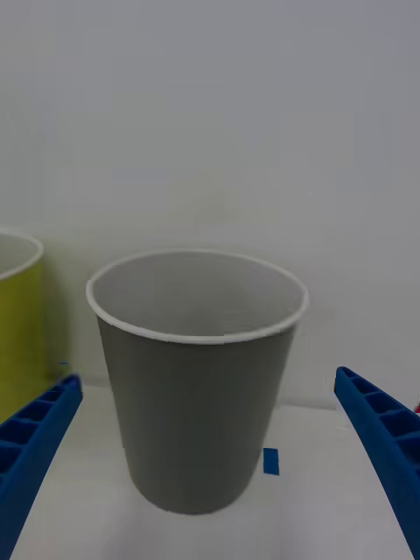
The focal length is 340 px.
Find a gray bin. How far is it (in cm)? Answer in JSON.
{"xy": [196, 410], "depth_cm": 27.8}
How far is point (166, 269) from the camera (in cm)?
41.4
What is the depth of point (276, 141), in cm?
36.4
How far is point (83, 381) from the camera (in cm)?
53.2
